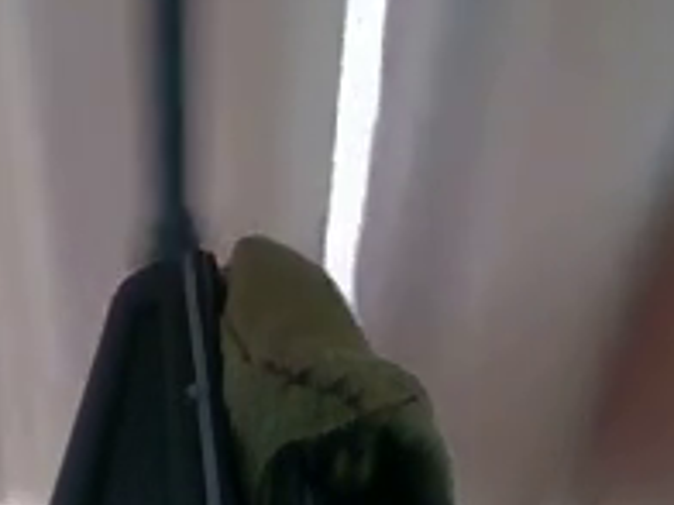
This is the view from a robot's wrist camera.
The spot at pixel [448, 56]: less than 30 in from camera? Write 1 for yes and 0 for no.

1

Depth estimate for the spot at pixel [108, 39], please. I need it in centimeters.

About 65.6 cm.

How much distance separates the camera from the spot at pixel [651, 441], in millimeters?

It's about 957 mm away.

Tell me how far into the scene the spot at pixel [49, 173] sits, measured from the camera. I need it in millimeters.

I'd say 724 mm.

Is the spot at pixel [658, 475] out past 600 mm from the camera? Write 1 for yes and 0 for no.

1

